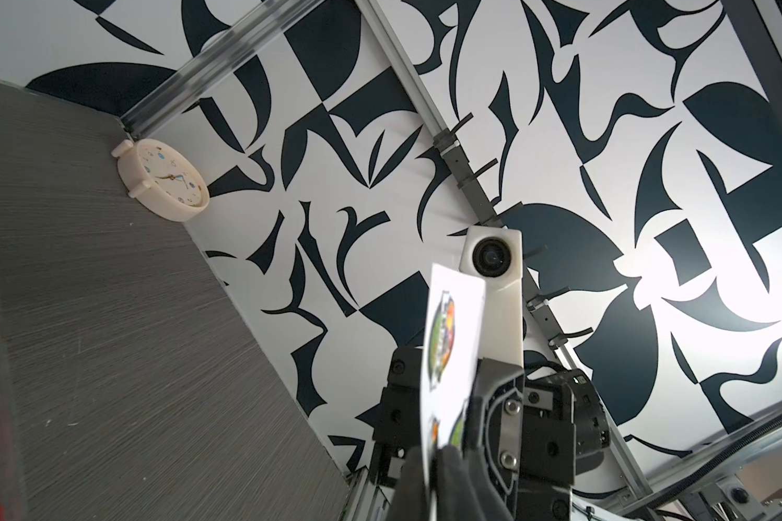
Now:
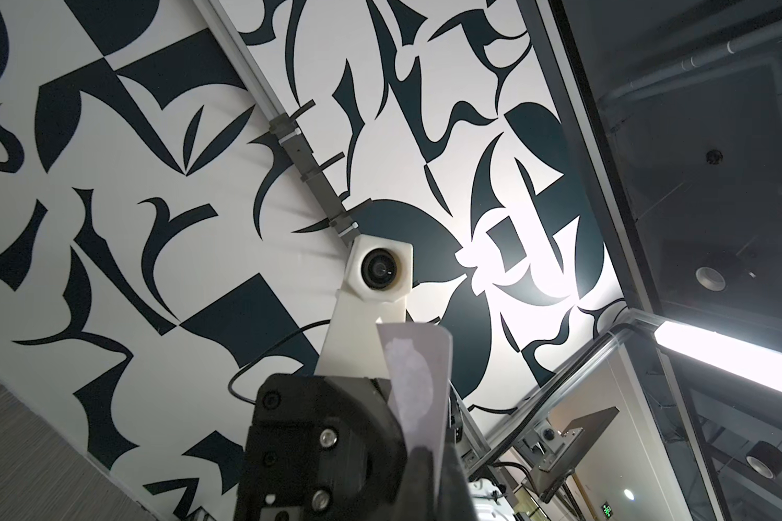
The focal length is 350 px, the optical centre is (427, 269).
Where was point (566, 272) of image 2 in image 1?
[773, 291]
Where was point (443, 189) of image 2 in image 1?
[602, 191]
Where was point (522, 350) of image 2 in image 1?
[701, 382]
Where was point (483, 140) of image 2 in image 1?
[654, 133]
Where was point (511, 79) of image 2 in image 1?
[693, 59]
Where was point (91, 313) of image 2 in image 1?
[304, 294]
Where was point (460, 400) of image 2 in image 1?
[615, 426]
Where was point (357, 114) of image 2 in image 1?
[511, 121]
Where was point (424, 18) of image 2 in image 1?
[586, 14]
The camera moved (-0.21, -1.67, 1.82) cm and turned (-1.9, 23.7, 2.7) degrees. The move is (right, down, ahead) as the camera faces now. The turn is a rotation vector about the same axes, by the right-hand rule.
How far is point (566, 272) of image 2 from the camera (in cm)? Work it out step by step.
Same point in image 1: (773, 291)
Lens distortion: small
Corrected for the turn = (773, 291) rotated by (1.9, -23.7, -2.7) degrees = (561, 266)
Parallax in y = 266 - 272 = -6 px, too small to triangulate
Depth ≈ 75.8 cm
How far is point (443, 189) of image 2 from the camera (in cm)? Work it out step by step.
Same point in image 1: (602, 191)
Lens distortion: small
Corrected for the turn = (602, 191) rotated by (1.9, -23.7, -2.7) degrees = (442, 183)
Parallax in y = 183 - 189 = -6 px, too small to triangulate
Depth ≈ 64.2 cm
